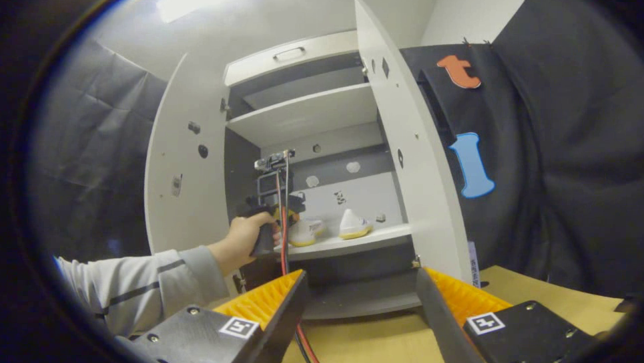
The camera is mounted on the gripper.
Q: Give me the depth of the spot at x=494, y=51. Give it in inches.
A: ~27.5 inches
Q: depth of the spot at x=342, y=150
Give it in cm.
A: ~81.0 centimetres
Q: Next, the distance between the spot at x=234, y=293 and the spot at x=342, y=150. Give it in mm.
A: ~661 millimetres
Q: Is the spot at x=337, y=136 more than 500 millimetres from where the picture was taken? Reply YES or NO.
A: YES
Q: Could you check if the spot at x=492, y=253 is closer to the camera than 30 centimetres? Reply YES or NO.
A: NO
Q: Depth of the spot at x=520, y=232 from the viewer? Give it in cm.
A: ~63.4 centimetres
